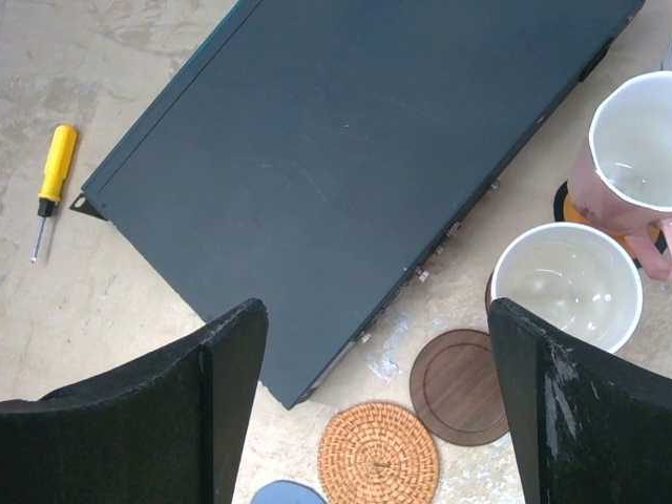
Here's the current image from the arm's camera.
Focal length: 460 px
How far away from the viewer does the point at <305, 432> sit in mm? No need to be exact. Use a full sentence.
The point at <305, 432> is at a depth of 387 mm.

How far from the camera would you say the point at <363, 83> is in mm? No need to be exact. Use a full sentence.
The scene depth at the point at <363, 83> is 381 mm.

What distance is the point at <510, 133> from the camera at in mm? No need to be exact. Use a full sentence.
The depth of the point at <510, 133> is 336 mm.

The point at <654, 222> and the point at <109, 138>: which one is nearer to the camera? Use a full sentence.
Of the point at <109, 138> and the point at <654, 222>, the one nearer the lens is the point at <654, 222>.

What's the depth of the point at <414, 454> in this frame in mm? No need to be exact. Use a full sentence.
The z-distance from the camera to the point at <414, 454> is 352 mm.

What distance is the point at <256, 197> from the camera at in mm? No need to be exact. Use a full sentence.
The distance from the camera to the point at <256, 197> is 391 mm.

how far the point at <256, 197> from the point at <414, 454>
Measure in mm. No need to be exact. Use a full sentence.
The vector from the point at <256, 197> to the point at <414, 454> has a length of 244 mm.

